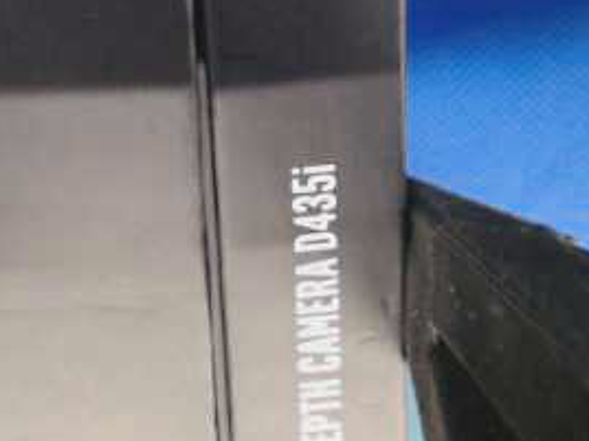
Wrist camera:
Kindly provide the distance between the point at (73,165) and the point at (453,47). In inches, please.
Around 4.7 inches.
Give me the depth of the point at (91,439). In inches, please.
Around 6.0 inches.
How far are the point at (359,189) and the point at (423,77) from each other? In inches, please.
Around 4.1 inches.
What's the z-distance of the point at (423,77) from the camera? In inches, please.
Around 9.7 inches.
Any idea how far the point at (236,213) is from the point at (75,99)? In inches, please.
Around 0.8 inches.
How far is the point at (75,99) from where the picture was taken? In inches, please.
Around 5.4 inches.
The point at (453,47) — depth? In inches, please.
Around 9.7 inches.
